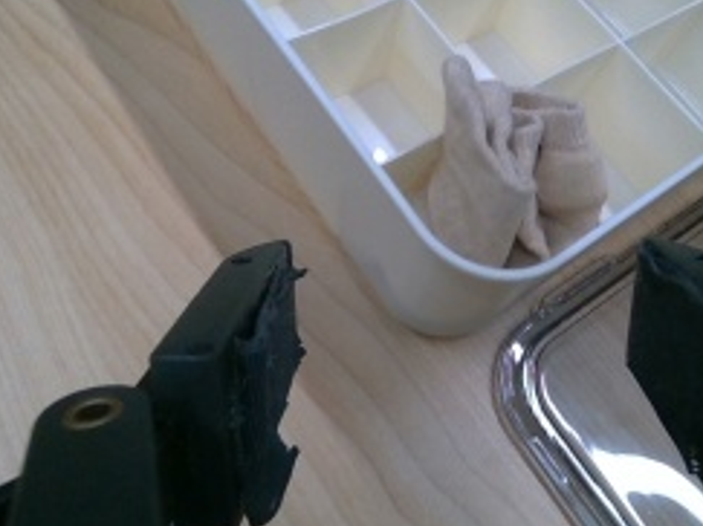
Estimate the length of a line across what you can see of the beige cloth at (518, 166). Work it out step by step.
Physical size ≈ 5.1 cm
Opposite edges: (445, 156), (602, 179)
Size in the image = √((602 − 445)² + (179 − 156)²) = 159 px
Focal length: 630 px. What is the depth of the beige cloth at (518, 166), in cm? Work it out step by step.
Distance from the camera = focal length × physical size / size in the image = 630 × 5.1 / 159 = 20.2 cm
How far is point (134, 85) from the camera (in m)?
0.251
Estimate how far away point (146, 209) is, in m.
0.230
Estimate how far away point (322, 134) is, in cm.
18.2
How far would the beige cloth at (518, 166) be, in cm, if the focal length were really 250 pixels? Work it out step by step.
Distance from the camera = focal length × physical size / size in the image = 250 × 5.1 / 159 = 8.0 cm
